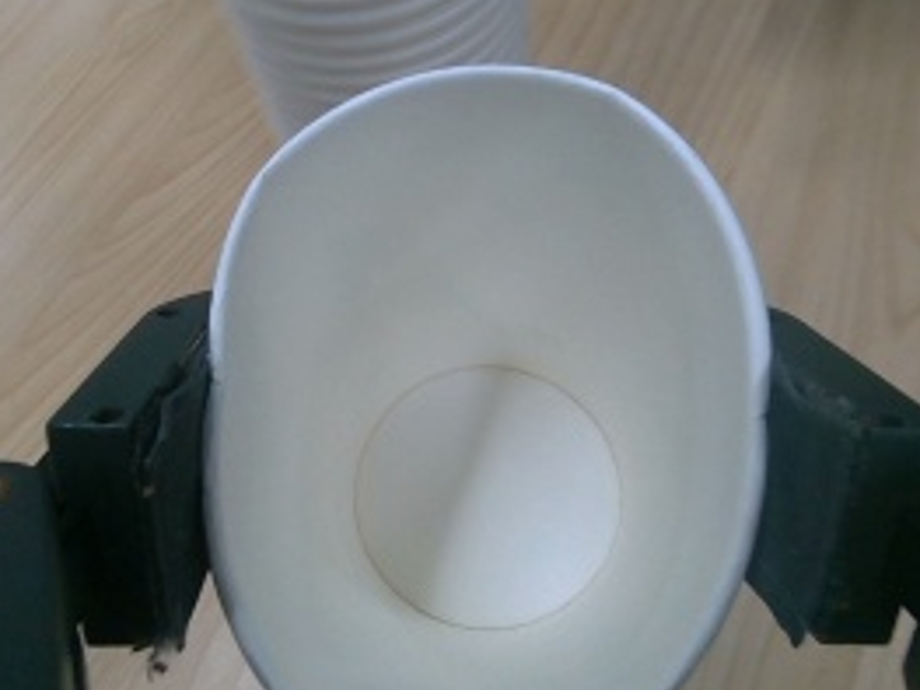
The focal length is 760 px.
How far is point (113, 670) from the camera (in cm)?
19.2
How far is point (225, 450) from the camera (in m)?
0.09
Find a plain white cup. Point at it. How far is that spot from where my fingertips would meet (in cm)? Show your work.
Where the fingertips would meet: pixel (484, 371), depth ≈ 11.2 cm
Plain white cup: pixel (484, 453), depth ≈ 13.5 cm
Forward = object depth - fingertip depth = 13.5 - 11.2 = 2.3 cm
Right of the fingertips ≈ 0.2 cm
Down from the fingertips ≈ 1.5 cm
Total distance = sqrt(forward^2 + right^2 + down^2) = sqrt(2.3^2 + 0.2^2 + 1.5^2) = 2.8 cm
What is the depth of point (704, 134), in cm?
24.3
